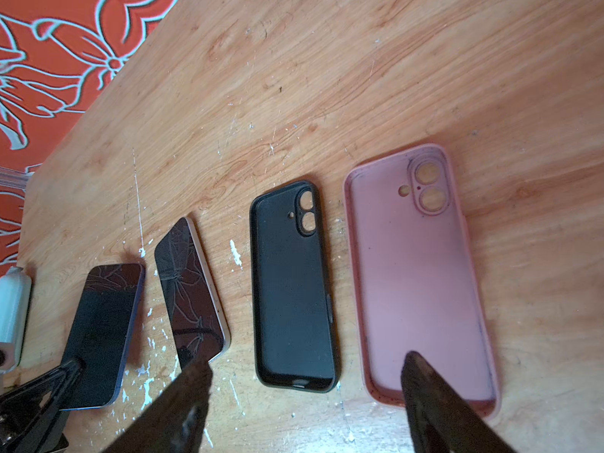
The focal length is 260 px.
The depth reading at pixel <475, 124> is 16.0 cm.
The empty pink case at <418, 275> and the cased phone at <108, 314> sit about 36.9 cm from each other.
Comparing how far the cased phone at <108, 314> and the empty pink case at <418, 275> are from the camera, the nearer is the empty pink case.
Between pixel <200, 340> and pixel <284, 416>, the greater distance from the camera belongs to pixel <200, 340>.
